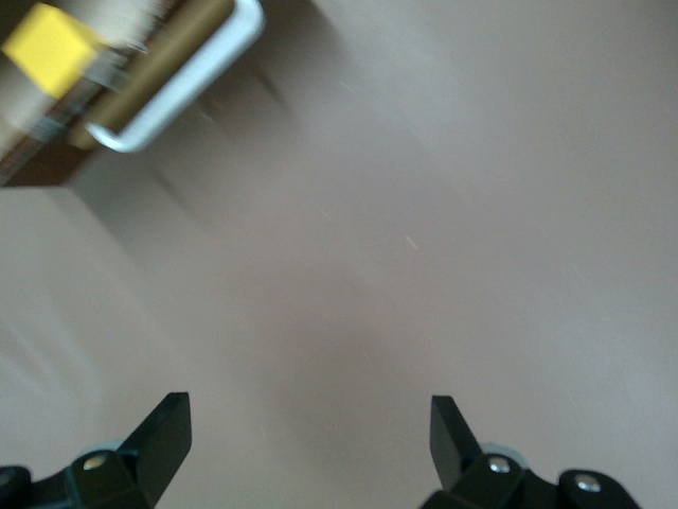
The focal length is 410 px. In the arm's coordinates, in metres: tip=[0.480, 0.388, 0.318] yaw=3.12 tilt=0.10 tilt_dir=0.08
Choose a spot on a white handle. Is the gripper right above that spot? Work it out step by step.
White handle: pixel (241, 29)
Where the gripper would land: (356, 271)
Gap right in the picture ≈ -0.085 m
Gap up in the picture ≈ 0.221 m
Picture right, in the arm's axes = (cos(yaw), sin(yaw)) = (cos(3.12), sin(3.12)) = (-1.000, 0.022)
Picture up, in the arm's axes = (-sin(yaw), cos(yaw)) = (-0.022, -1.000)
Move = gap right · picture right + gap up · picture up = -0.085 · (-1.000, 0.022) + 0.221 · (-0.022, -1.000) = (0.080, -0.223) m
New position = tip + move = (0.480, 0.388) + (0.080, -0.223) = (0.560, 0.165) m
Length of the move = √(0.080² + (-0.223)²) = 0.237 m
Lined up (within 0.02 m)? 0.237 ≥ 0.02, so no
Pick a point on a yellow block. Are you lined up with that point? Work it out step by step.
Yellow block: pixel (53, 47)
Where the gripper would land: (356, 271)
Gap right in the picture ≈ -0.217 m
Gap up in the picture ≈ 0.199 m
Picture right, in the arm's axes = (cos(yaw), sin(yaw)) = (cos(3.12), sin(3.12)) = (-1.000, 0.022)
Picture up, in the arm's axes = (-sin(yaw), cos(yaw)) = (-0.022, -1.000)
Move = gap right · picture right + gap up · picture up = -0.217 · (-1.000, 0.022) + 0.199 · (-0.022, -1.000) = (0.213, -0.204) m
New position = tip + move = (0.480, 0.388) + (0.213, -0.204) = (0.693, 0.184) m
Length of the move = √(0.213² + (-0.204)²) = 0.295 m
Lined up (within 0.02 m)? 0.295 ≥ 0.02, so no
